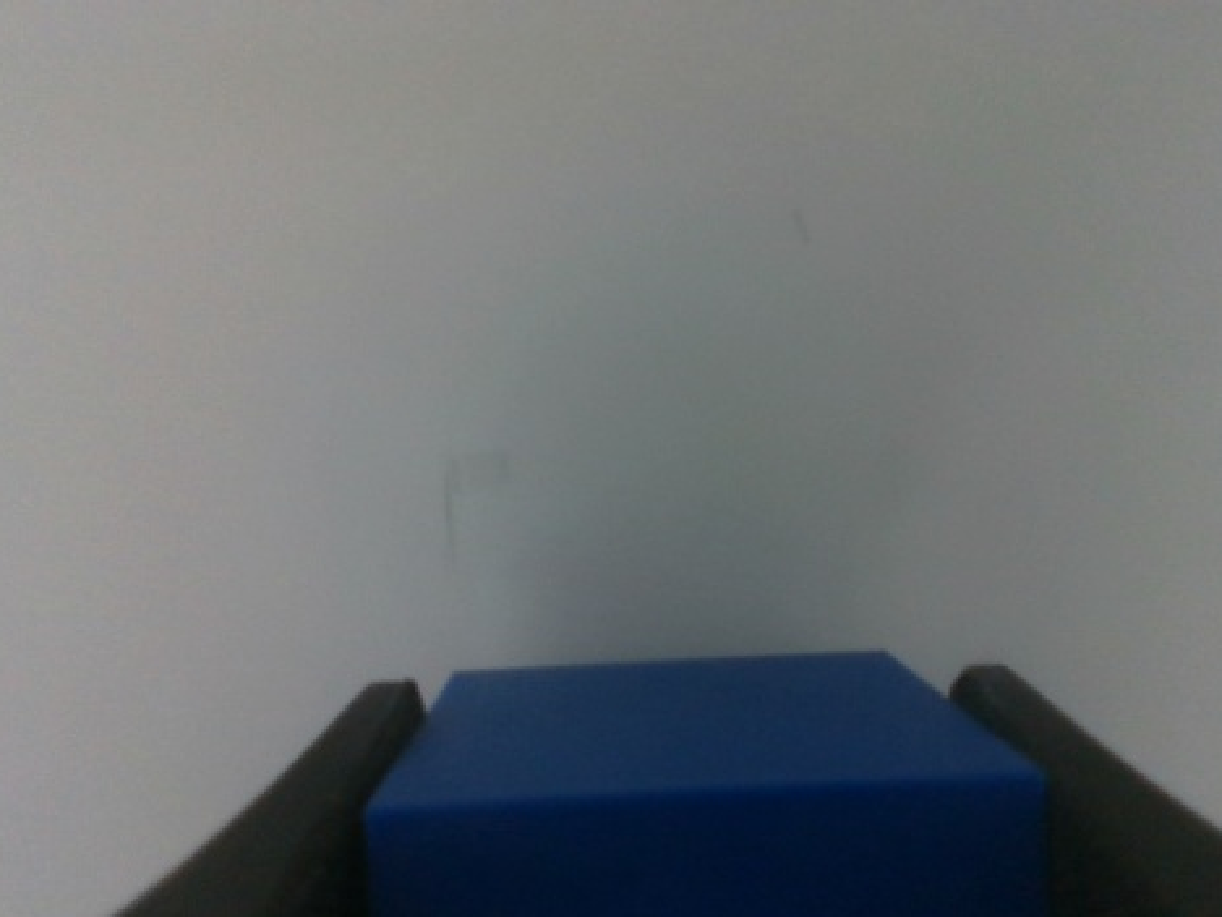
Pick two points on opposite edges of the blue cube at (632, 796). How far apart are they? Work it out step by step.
Real span ~ 5.3 cm
Endpoints: (377, 796), (1043, 796)
Span in pixels = 1043 - 377 = 666 px
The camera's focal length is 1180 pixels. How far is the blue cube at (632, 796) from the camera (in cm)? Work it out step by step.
Distance = focal length * real span / span in pixels = 1180 * 5.3 / 666 = 9.4 cm
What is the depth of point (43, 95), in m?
0.15
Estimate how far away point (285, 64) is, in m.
0.15
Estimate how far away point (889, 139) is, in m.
0.15
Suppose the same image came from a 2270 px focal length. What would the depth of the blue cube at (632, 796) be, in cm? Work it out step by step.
Distance = focal length * real span / span in pixels = 2270 * 5.3 / 666 = 18.1 cm
